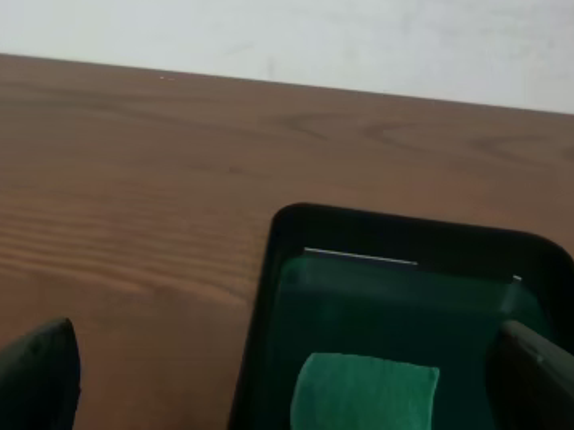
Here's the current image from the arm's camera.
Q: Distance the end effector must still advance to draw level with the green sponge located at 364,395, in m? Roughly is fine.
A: 0.09 m
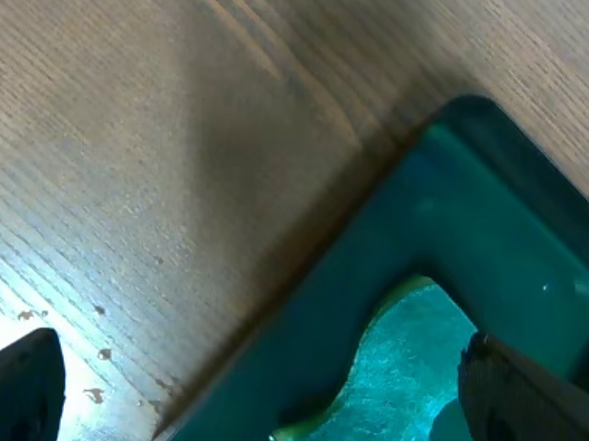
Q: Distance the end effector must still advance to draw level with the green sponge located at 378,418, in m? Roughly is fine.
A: 0.10 m
